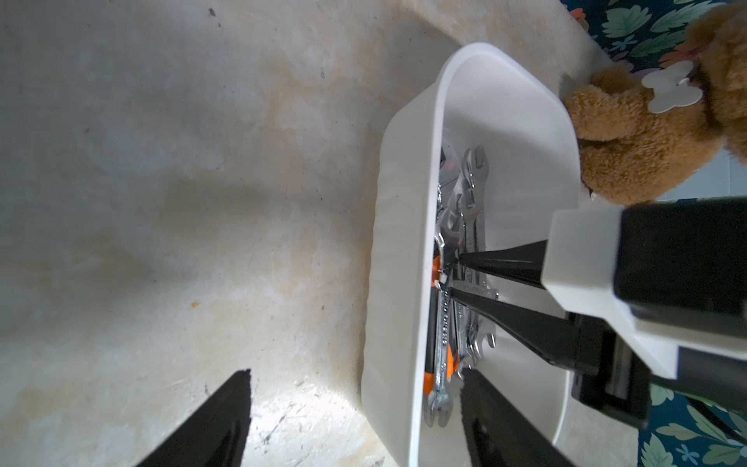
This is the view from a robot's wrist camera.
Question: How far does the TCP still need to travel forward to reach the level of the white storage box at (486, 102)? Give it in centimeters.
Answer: 14 centimeters.

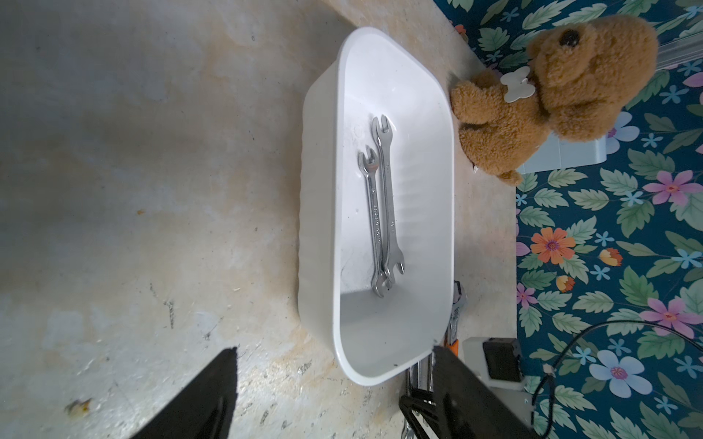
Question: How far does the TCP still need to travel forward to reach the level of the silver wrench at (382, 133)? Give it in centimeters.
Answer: 22 centimeters.

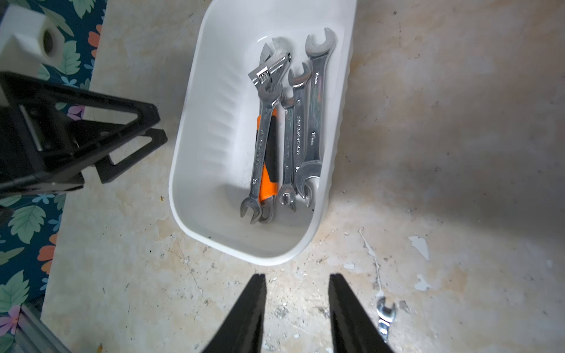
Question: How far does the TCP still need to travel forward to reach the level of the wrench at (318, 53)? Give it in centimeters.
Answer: 18 centimeters.

